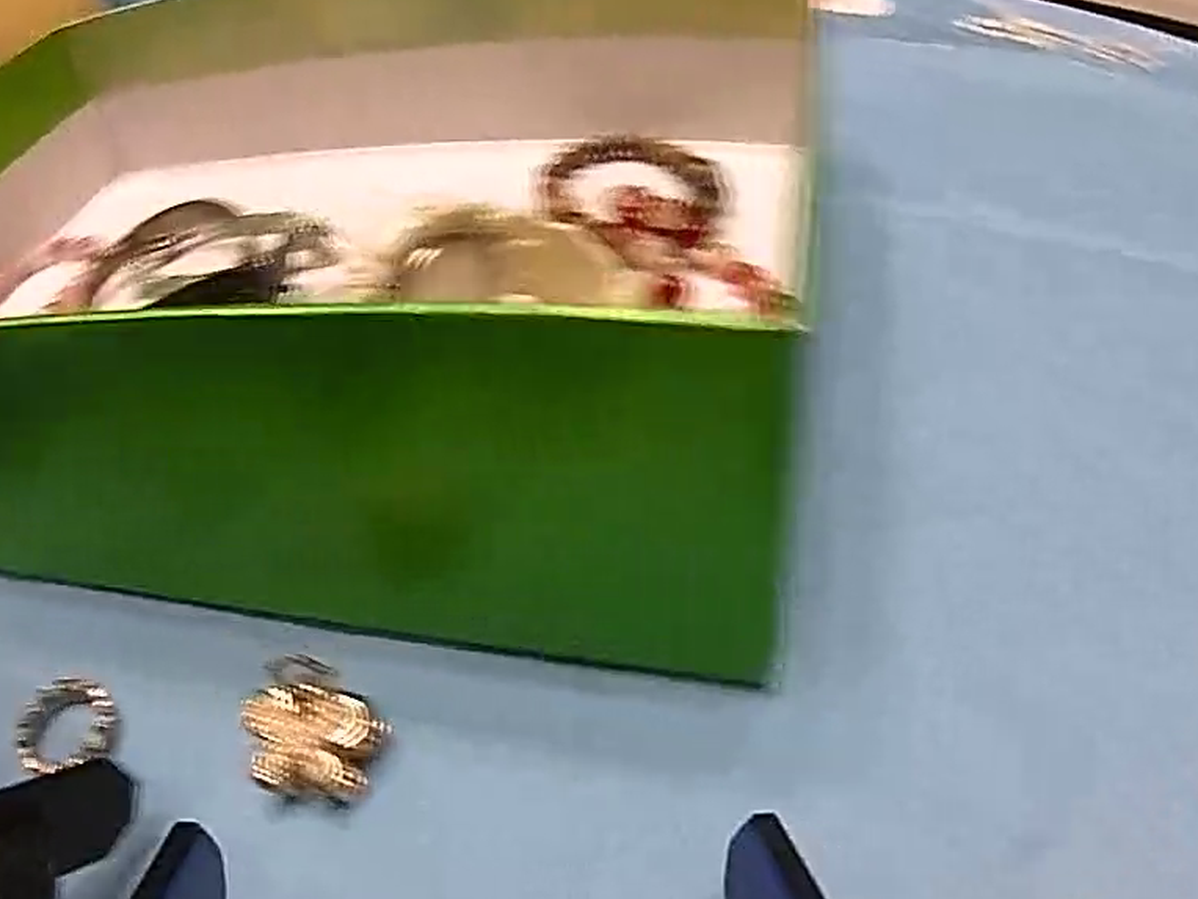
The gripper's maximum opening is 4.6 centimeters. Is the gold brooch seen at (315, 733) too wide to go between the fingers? No.
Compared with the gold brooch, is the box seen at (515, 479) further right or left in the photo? Right.
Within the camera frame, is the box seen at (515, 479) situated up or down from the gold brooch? Up.
